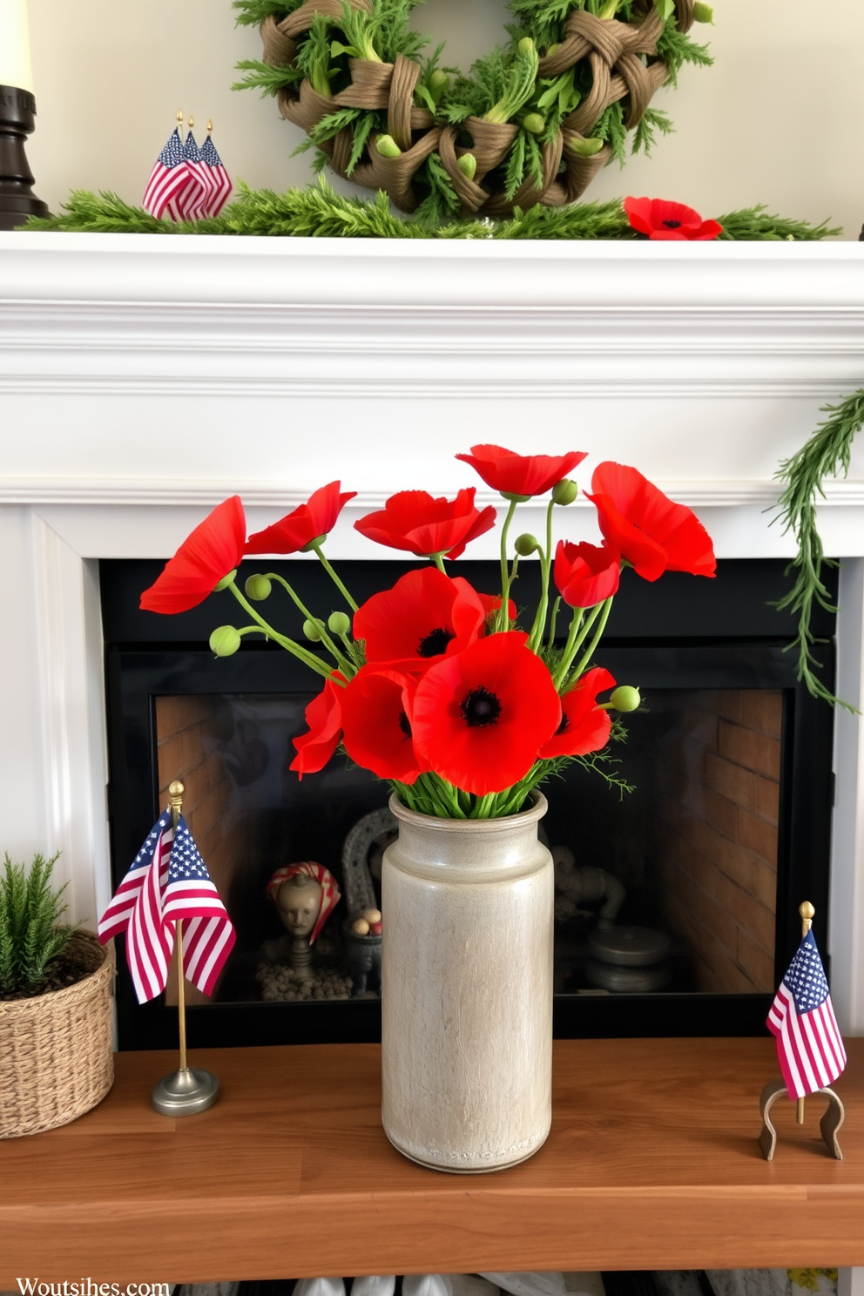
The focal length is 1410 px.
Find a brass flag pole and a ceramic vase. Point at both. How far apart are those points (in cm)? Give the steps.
Brass flag pole: pixel (181, 1080), depth ≈ 130.9 cm
Ceramic vase: pixel (467, 988), depth ≈ 116.7 cm
Difference in the image plane ≈ 28.8 cm
Depth difference = 130.9 − 116.7 = 14.2 cm
Total distance = √(difference in the image plane² + depth difference²) = √(28.8² + 14.2²) = 32.1 cm
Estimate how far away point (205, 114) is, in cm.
140.7
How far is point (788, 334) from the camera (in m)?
1.29
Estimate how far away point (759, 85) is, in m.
1.43
